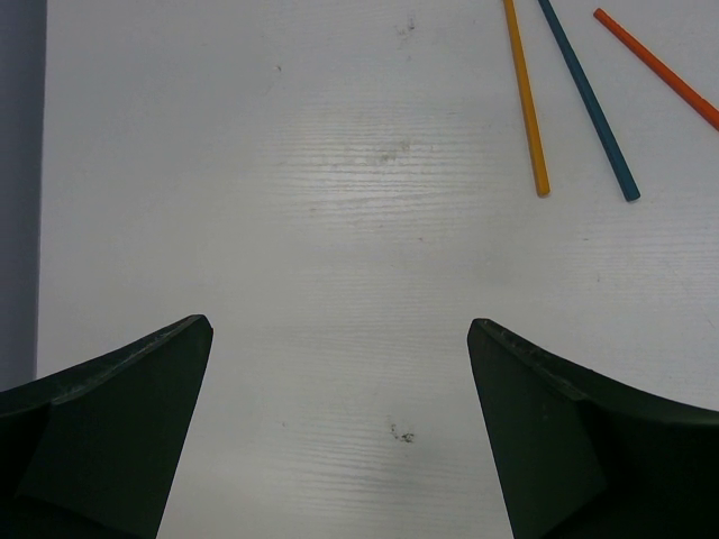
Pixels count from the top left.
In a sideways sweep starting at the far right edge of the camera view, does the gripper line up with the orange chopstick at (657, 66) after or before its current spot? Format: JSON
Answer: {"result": "before"}
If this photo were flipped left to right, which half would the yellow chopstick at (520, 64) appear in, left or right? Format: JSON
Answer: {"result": "left"}
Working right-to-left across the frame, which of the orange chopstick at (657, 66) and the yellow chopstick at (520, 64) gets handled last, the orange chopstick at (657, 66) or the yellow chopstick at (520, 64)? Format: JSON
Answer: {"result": "the yellow chopstick"}
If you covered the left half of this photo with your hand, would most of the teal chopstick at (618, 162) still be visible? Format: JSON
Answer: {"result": "yes"}
